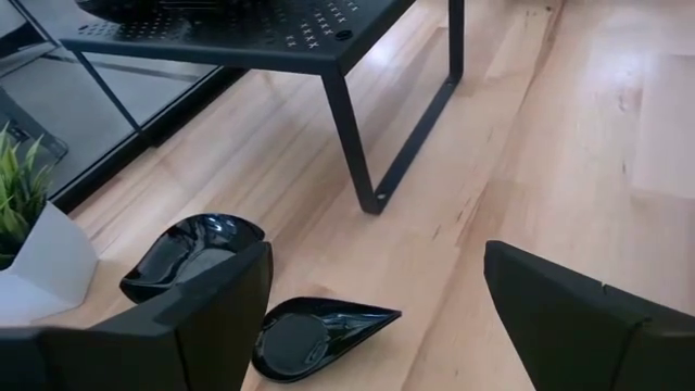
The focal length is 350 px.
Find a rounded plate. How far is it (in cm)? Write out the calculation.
Pixel: (191, 255)
Endpoints: (119, 284), (243, 219)
Apparent size = √((243 - 119)² + (284 - 219)²) = 140 px
Real size ≈ 10.3 cm
Depth = focal length × real size / apparent size = 350 × 10.3 / 140 = 25.8 cm
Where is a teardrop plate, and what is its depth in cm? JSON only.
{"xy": [320, 337], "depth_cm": 21.8}
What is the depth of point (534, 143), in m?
0.302
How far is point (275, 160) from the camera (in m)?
0.363
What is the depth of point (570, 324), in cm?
7.1
